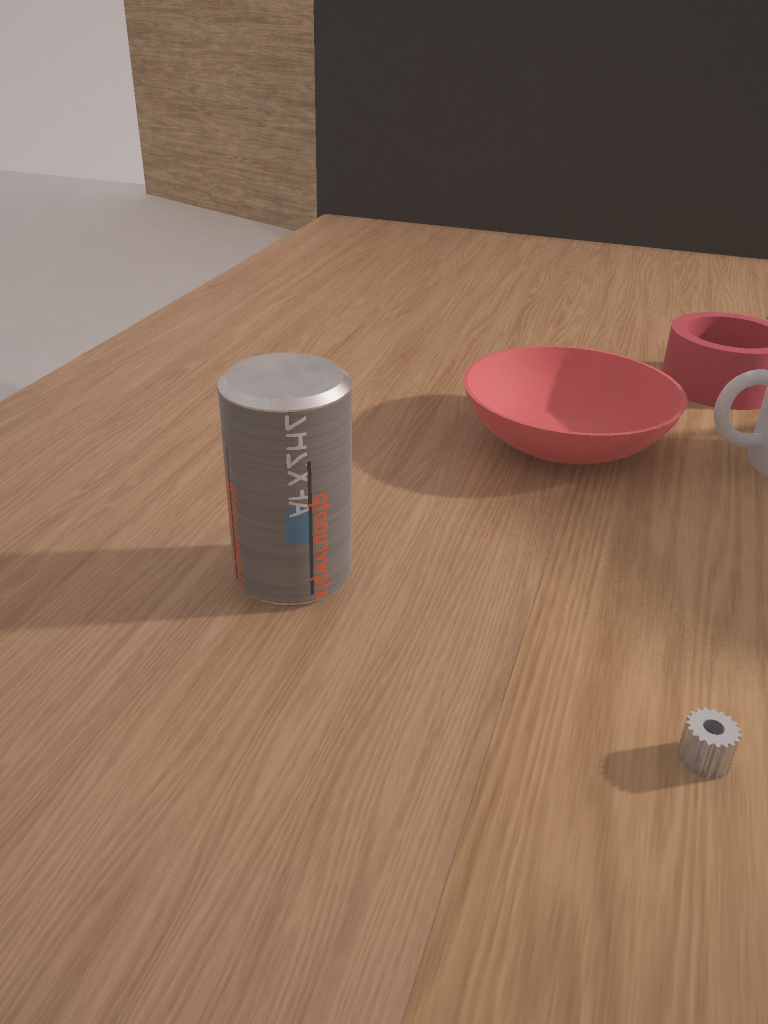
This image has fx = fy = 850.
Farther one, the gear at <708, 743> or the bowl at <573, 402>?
The bowl.
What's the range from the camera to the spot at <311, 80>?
404.4 cm.
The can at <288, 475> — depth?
41.1 cm.
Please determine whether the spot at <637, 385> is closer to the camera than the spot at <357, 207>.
Yes.
